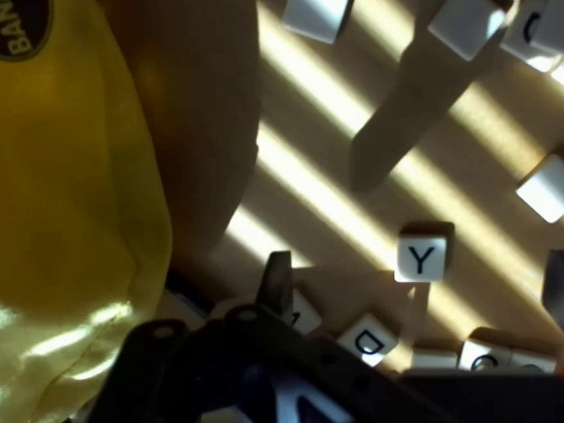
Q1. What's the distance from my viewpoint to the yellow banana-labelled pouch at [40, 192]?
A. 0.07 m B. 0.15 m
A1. B

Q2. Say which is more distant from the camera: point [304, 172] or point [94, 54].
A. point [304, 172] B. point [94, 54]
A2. A

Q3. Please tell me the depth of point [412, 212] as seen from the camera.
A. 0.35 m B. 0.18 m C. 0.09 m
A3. B

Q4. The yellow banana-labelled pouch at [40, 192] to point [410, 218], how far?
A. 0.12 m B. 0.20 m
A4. A

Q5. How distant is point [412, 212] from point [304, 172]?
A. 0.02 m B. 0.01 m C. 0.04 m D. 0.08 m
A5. C

